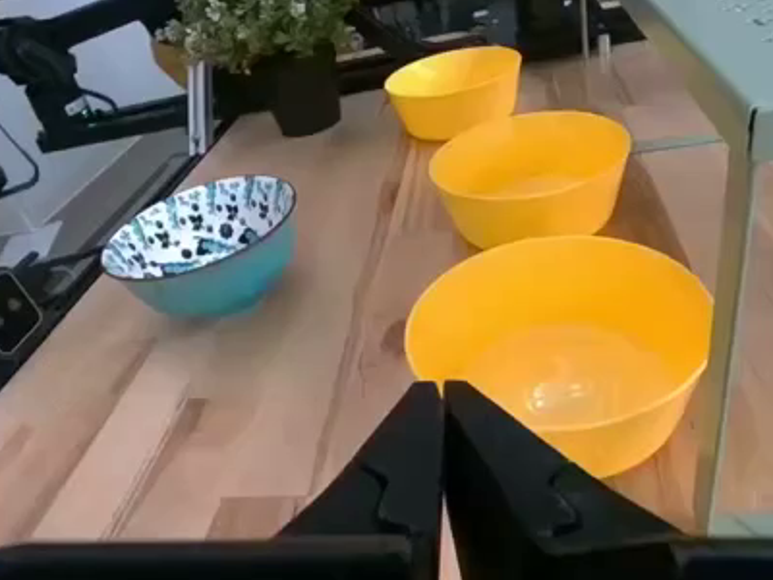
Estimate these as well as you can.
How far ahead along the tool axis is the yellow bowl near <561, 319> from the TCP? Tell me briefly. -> 18.4 centimetres in the pointing direction.
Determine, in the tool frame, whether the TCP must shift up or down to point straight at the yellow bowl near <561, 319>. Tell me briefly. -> You'd move down.
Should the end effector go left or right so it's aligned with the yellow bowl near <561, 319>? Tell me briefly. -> Should be right.
